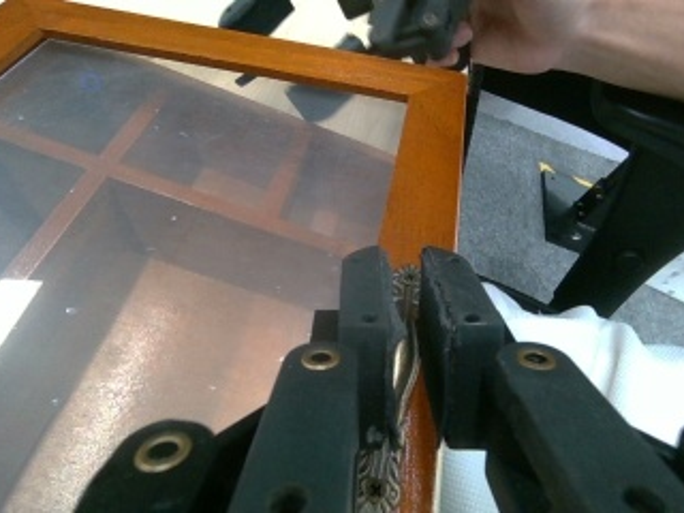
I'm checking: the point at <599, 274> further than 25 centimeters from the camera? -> Yes
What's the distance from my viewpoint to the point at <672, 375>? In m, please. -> The point at <672, 375> is at a depth of 0.287 meters.
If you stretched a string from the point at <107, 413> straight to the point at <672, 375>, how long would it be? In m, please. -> The point at <672, 375> lies at a distance from the point at <107, 413> of about 0.321 meters.
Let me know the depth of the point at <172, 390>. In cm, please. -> The camera sees the point at <172, 390> at a depth of 12.5 centimeters.
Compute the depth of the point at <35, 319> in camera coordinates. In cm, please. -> From where the picture was taken, the point at <35, 319> is about 13.3 centimeters away.
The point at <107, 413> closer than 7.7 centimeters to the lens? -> No
